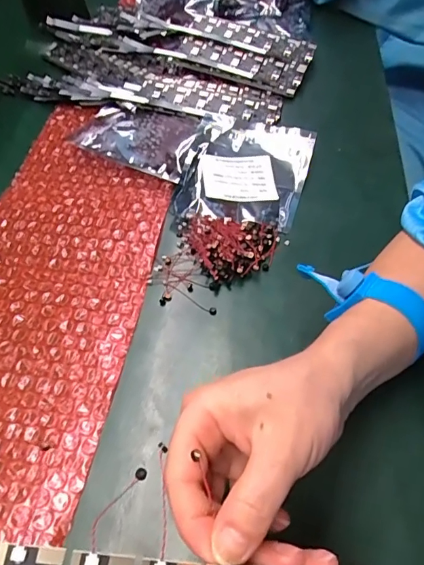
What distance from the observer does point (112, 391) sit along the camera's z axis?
0.885 ft

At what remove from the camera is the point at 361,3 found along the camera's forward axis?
1.712 ft

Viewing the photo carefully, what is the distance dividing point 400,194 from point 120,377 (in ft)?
0.85

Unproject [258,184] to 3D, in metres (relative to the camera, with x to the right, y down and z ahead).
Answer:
(0.038, -0.080, 0.362)

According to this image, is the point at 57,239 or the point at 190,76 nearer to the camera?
the point at 57,239

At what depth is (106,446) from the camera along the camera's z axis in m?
0.25

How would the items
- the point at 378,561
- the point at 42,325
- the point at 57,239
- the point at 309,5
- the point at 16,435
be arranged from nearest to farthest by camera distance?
the point at 378,561 < the point at 16,435 < the point at 42,325 < the point at 57,239 < the point at 309,5

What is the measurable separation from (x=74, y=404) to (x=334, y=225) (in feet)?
0.76

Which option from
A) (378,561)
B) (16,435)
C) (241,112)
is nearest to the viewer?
(378,561)

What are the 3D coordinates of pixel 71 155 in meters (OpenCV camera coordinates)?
(-0.126, -0.114, 0.398)

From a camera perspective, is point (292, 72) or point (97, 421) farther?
point (292, 72)

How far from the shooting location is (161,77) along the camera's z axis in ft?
1.46

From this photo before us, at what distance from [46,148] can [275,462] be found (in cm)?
35.7

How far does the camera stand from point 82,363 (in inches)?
10.98

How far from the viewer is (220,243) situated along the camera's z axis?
1.056 ft

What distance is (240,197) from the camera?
35.2cm

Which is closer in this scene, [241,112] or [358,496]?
[358,496]

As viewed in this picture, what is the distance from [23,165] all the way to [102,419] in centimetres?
25.4

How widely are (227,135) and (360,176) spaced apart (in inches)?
4.68

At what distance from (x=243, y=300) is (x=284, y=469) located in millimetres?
158

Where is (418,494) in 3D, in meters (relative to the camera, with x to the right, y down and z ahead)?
(0.113, 0.116, 0.234)

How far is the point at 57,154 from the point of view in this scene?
0.40m

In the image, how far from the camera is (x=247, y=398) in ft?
0.57
